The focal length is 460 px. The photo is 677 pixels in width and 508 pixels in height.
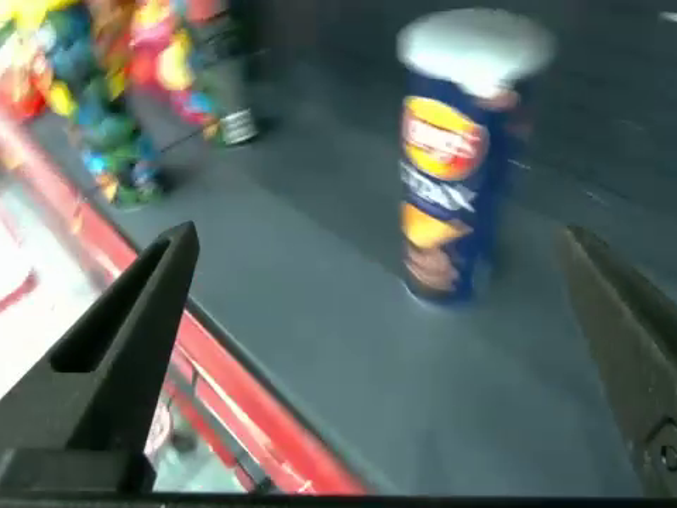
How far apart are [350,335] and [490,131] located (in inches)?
7.36

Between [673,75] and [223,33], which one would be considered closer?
[673,75]

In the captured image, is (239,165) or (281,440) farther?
(239,165)

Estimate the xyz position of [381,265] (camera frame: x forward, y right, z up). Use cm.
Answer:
(40.8, 3.8, -1.1)

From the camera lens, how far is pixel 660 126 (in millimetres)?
327

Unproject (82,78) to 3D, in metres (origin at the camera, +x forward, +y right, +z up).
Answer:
(0.381, -0.208, 0.143)

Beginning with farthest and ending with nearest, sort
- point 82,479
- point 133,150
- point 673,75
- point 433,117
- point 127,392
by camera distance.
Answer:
point 133,150, point 673,75, point 433,117, point 127,392, point 82,479

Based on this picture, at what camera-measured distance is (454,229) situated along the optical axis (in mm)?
301

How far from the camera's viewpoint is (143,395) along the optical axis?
3.60 inches

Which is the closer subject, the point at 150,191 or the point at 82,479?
the point at 82,479

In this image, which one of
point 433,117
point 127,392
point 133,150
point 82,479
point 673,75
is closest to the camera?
point 82,479

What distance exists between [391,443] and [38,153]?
1.766 feet

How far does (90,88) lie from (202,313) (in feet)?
0.690

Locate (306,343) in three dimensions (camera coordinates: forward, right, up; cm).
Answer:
(35.9, -2.3, -6.9)

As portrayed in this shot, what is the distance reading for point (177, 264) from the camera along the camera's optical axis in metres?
0.110

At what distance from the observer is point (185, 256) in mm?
117

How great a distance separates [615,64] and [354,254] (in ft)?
0.790

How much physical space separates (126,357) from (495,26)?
0.781 ft

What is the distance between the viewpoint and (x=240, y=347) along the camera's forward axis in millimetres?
361

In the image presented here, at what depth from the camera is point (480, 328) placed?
359mm

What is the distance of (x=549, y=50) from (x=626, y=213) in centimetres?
14.7

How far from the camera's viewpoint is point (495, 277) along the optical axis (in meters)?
0.389

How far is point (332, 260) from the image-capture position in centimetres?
41.7
